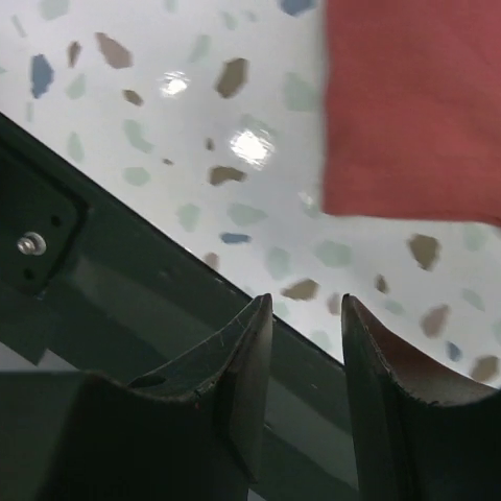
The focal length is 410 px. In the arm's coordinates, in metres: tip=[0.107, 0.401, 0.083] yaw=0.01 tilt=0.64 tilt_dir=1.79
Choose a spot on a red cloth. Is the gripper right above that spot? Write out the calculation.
Red cloth: at (476, 110)
Where the gripper would land: (327, 257)
Gap right in the picture: about 0.066 m
Gap up in the picture: about 0.072 m
Picture right, in the arm's axes = (cos(yaw), sin(yaw)) = (cos(0.01), sin(0.01)) = (1.000, 0.010)
Picture up, in the arm's axes = (-sin(yaw), cos(yaw)) = (-0.010, 1.000)
Move = gap right * picture right + gap up * picture up = 0.066 * (1.000, 0.010) + 0.072 * (-0.010, 1.000) = (0.065, 0.073) m
Target = tip + move = (0.107, 0.401) + (0.065, 0.073) = (0.172, 0.474) m
Length of the move = sqrt(0.065^2 + 0.073^2) = 0.098 m
Lined up (within 0.02 m)? 0.098 >= 0.02, so no
